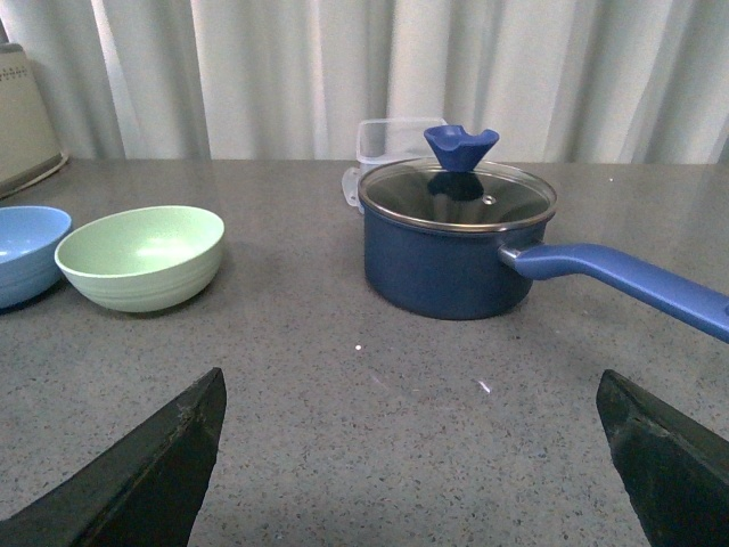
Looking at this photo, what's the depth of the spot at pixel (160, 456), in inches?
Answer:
Approximately 2.9 in
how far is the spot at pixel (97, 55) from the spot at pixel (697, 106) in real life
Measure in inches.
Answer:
Approximately 38.9 in
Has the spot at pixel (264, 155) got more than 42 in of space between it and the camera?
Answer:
Nope
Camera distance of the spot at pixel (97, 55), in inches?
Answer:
Approximately 28.2 in
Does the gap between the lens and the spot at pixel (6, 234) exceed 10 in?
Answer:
Yep
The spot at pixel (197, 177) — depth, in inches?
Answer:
Approximately 27.9 in
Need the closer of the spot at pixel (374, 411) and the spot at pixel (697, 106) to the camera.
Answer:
The spot at pixel (374, 411)
